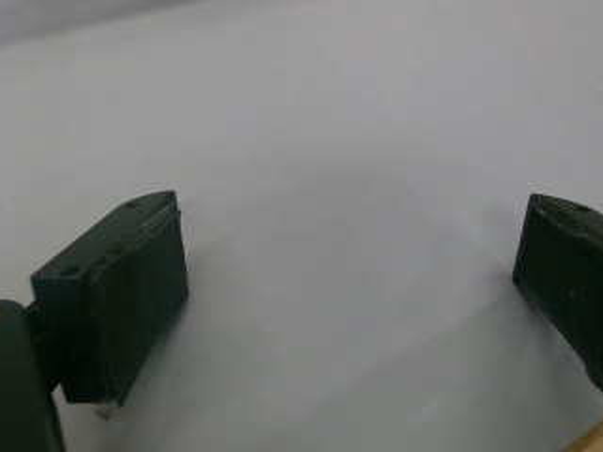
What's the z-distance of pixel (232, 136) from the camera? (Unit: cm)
13.2 centimeters
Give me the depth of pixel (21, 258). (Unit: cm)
10.9 centimeters
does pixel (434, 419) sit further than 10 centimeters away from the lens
no
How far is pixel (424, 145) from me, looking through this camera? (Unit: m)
0.128 meters
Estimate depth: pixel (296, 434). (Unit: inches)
3.3 inches
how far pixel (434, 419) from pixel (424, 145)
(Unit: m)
0.080 meters
